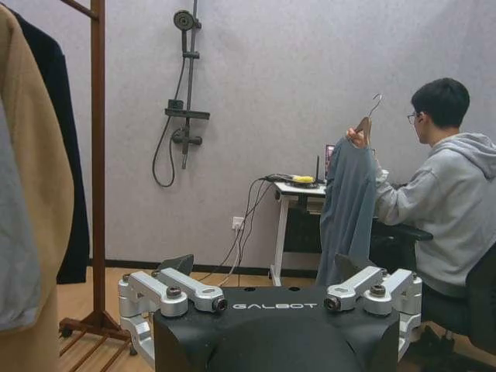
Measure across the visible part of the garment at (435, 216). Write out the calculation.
True size ≈ 56.6 cm
Opposite edges: (435, 144), (435, 290)
Size in pixels = 290 - 144 = 146 px
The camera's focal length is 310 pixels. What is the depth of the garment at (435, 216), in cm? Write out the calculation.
Distance from the camera = focal length · true size / size in pixels = 310 · 56.6 / 146 = 120.2 cm
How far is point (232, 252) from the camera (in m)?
2.209
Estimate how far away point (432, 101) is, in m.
1.212
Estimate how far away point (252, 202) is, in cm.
215.4
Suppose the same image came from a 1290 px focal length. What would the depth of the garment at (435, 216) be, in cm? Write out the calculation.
Distance from the camera = focal length · true size / size in pixels = 1290 · 56.6 / 146 = 500.1 cm
